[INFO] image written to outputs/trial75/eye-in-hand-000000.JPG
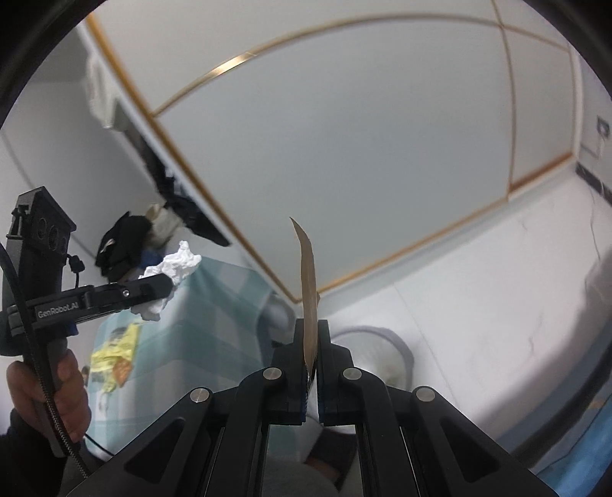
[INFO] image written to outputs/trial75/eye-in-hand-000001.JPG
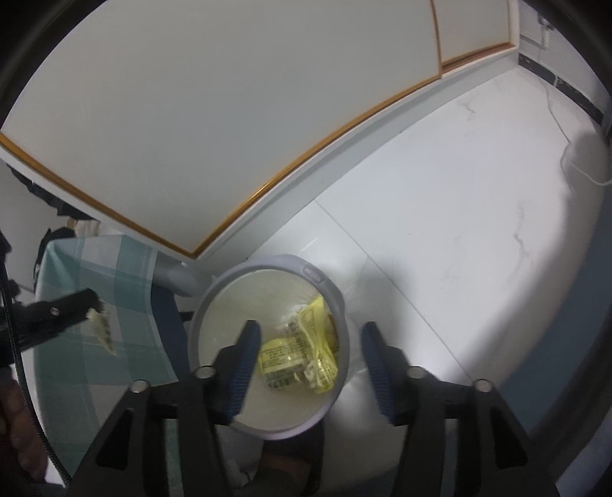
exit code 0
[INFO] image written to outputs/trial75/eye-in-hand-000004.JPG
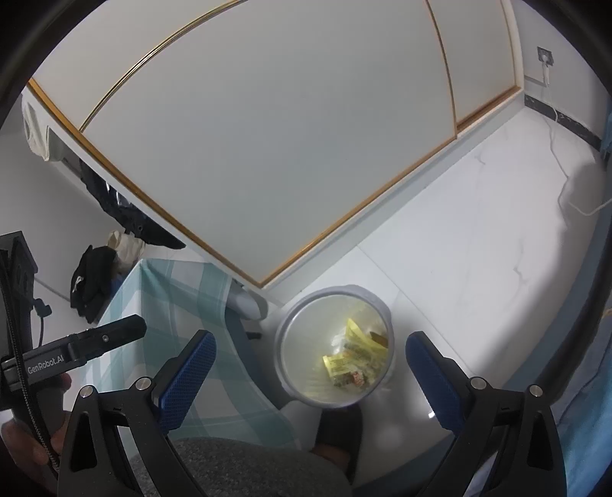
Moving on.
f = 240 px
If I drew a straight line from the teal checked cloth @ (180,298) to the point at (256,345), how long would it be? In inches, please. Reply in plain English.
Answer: About 13.4 in apart.
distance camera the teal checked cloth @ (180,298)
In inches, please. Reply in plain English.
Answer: The depth is 16.2 in.
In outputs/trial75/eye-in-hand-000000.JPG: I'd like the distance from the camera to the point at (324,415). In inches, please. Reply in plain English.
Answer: It's about 2.6 in away.
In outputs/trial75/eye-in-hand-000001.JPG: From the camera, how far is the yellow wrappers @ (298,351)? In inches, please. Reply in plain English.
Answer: Depth: 15.0 in.
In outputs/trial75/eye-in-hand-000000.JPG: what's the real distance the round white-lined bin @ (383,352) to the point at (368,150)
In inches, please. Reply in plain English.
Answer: I'd say 14.6 in.
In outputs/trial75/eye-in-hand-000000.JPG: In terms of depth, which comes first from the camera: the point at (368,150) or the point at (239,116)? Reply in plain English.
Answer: Closer: the point at (239,116)
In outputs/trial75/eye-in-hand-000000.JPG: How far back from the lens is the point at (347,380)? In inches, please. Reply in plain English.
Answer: That's 2.9 in.
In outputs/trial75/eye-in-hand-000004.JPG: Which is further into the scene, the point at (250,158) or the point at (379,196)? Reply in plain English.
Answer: Looks like the point at (379,196).
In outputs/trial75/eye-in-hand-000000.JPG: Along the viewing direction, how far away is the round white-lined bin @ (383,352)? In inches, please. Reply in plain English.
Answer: Close to 15.7 in.
